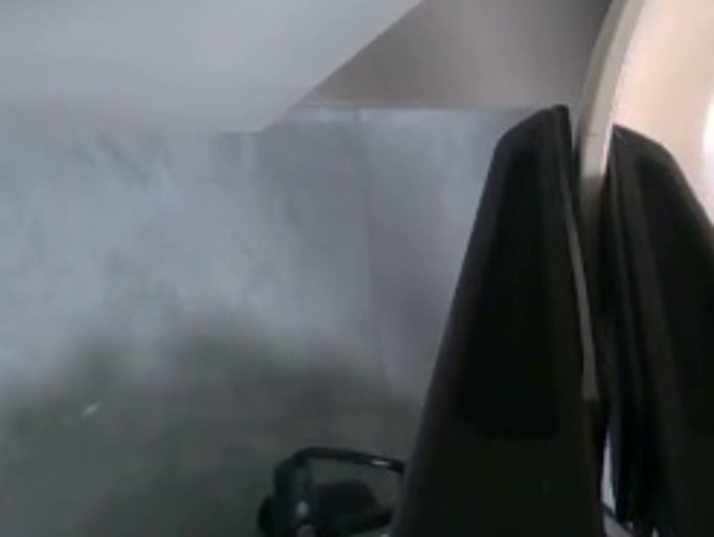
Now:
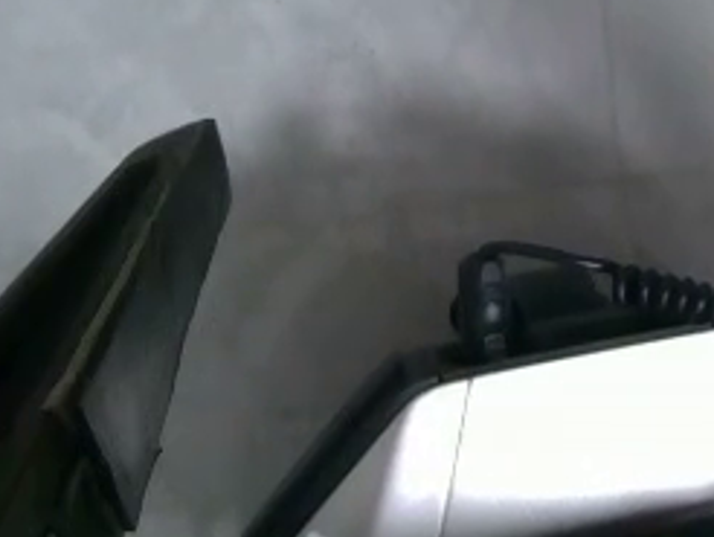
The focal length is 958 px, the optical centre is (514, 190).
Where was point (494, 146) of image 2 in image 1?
[279, 377]
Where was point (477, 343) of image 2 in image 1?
out of view
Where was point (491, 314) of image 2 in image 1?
[302, 510]
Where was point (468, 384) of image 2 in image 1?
out of view
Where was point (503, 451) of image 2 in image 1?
out of view
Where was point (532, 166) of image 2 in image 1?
[311, 394]
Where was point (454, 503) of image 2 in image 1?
out of view
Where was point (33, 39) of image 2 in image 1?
out of view
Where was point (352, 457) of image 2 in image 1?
out of view
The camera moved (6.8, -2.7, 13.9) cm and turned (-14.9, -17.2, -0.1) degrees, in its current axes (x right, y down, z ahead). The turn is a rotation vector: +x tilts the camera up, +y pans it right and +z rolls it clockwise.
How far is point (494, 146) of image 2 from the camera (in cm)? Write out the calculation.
In image 1: (279, 377)
Lens distortion: small
Corrected for the turn = (279, 377) rotated by (14.9, 17.2, 0.1) degrees = (574, 122)
Parallax in x = 574 - 494 = 80 px
Pixels from centre = 574 - 514 = 60 px
Depth = (focal length · move right - pixels from centre · move ahead) / parallax = (958 · 6.8 - 60 · 13.9) / 80 = (6514.4 - 834) / 80 = 5680.4 / 80 = 71.0 cm
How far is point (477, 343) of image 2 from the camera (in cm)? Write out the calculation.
In image 1: out of view, so can't triangulate
Depth ≈ 49.5 cm
